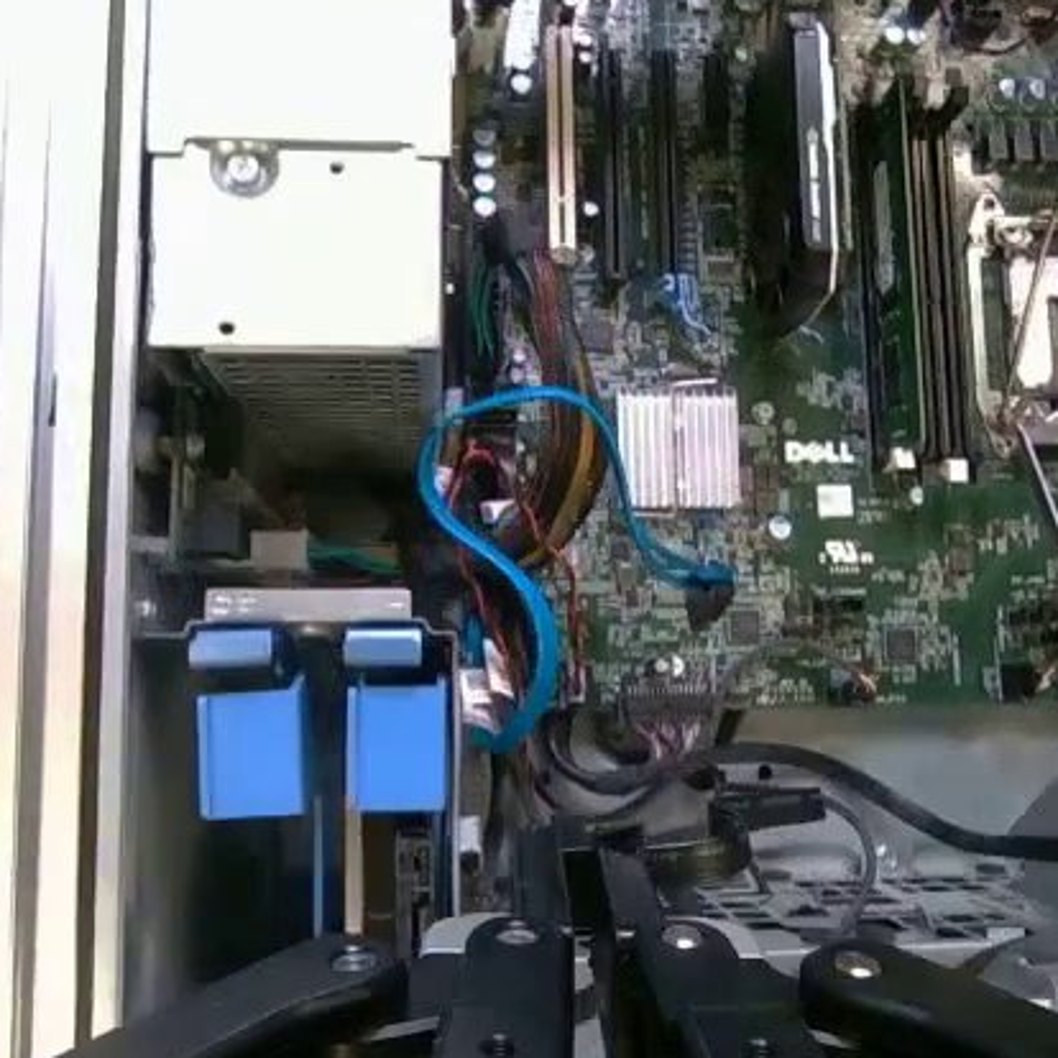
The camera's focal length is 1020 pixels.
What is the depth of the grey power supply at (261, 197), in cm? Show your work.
Actual size ≈ 6.1 cm
Endpoints: (152, 194), (441, 203)
Size in the image = √((441 - 152)² + (203 - 194)²) = 289 px
Depth = focal length × actual size / size in the image = 1020 × 6.1 / 289 = 21.5 cm
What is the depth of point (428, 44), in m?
0.22
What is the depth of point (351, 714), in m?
0.21
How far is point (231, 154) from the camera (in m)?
0.21
